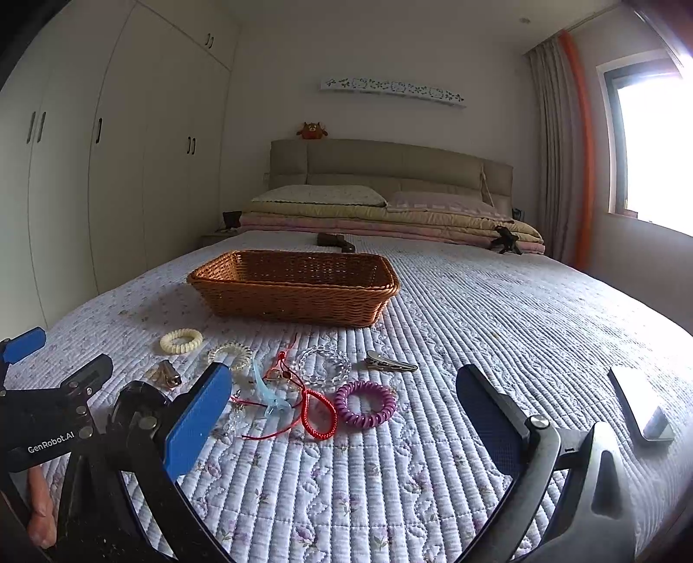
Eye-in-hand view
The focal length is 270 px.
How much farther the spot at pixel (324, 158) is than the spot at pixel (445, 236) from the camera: 45.4 centimetres.
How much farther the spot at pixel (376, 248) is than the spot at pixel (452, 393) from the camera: 72.7 centimetres.
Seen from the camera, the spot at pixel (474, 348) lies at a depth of 30.2 centimetres.
